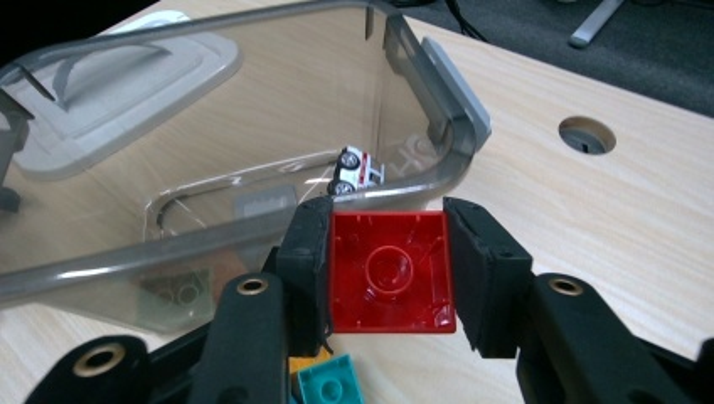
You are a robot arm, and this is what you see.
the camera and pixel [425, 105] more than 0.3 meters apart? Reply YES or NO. NO
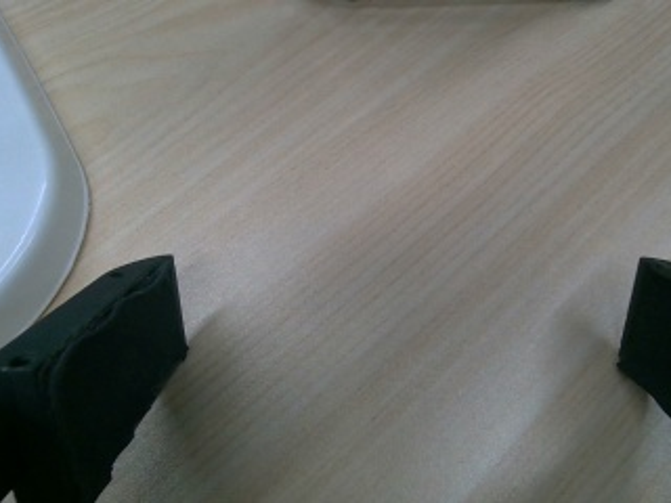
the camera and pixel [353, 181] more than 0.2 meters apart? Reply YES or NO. NO
